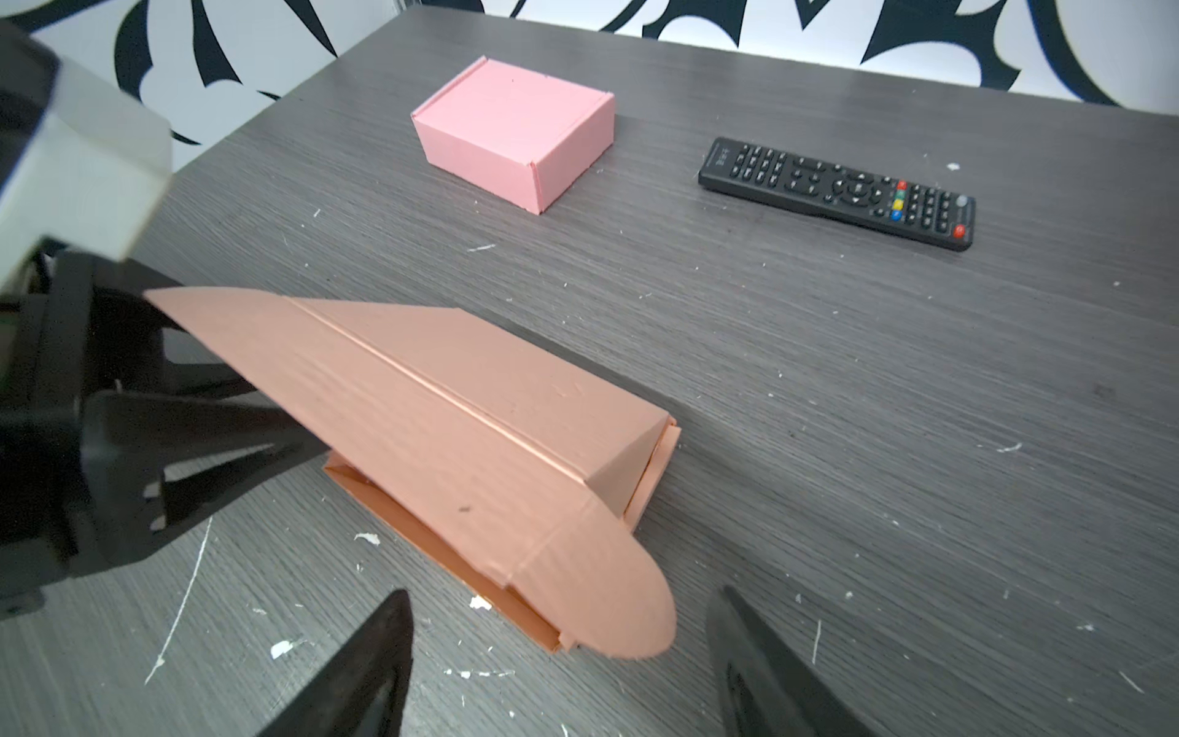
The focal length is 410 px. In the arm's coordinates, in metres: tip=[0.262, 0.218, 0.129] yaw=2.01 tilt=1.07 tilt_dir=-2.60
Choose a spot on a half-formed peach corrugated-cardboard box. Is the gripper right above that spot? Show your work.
Half-formed peach corrugated-cardboard box: pixel (501, 454)
Where the gripper would land: (558, 607)
Gap right in the picture ≈ -0.014 m
Gap up in the picture ≈ 0.033 m
Picture right, in the arm's axes = (cos(yaw), sin(yaw)) = (cos(2.01), sin(2.01)) = (-0.425, 0.905)
Picture up, in the arm's axes = (-sin(yaw), cos(yaw)) = (-0.905, -0.425)
Move = gap right × picture right + gap up × picture up = -0.014 × (-0.425, 0.905) + 0.033 × (-0.905, -0.425) = (-0.024, -0.027) m
Target = tip + move = (0.262, 0.218) + (-0.024, -0.027) = (0.238, 0.191) m
Length of the move = √((-0.024)² + (-0.027)²) = 0.036 m
Lined up (within 0.02 m)? 0.036 ≥ 0.02, so no
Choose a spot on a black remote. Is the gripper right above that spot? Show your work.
Black remote: pixel (755, 172)
Where the gripper would land: (558, 607)
Gap right in the picture ≈ 0.129 m
Gap up in the picture ≈ 0.271 m
Picture right, in the arm's axes = (cos(yaw), sin(yaw)) = (cos(2.01), sin(2.01)) = (-0.425, 0.905)
Picture up, in the arm's axes = (-sin(yaw), cos(yaw)) = (-0.905, -0.425)
Move = gap right × picture right + gap up × picture up = 0.129 × (-0.425, 0.905) + 0.271 × (-0.905, -0.425) = (-0.300, 0.002) m
Target = tip + move = (0.262, 0.218) + (-0.300, 0.002) = (-0.038, 0.220) m
Length of the move = √((-0.300)² + 0.002²) = 0.300 m
Lined up (within 0.02 m)? 0.300 ≥ 0.02, so no
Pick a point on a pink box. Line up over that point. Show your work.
Pink box: pixel (513, 129)
Where the gripper would land: (558, 607)
Gap right in the picture ≈ -0.049 m
Gap up in the picture ≈ 0.336 m
Picture right, in the arm's axes = (cos(yaw), sin(yaw)) = (cos(2.01), sin(2.01)) = (-0.425, 0.905)
Picture up, in the arm's axes = (-sin(yaw), cos(yaw)) = (-0.905, -0.425)
Move = gap right × picture right + gap up × picture up = -0.049 × (-0.425, 0.905) + 0.336 × (-0.905, -0.425) = (-0.283, -0.187) m
Target = tip + move = (0.262, 0.218) + (-0.283, -0.187) = (-0.021, 0.031) m
Length of the move = √((-0.283)² + (-0.187)²) = 0.339 m
Lined up before the move (within 0.02 m)? 0.339 ≥ 0.02, so no
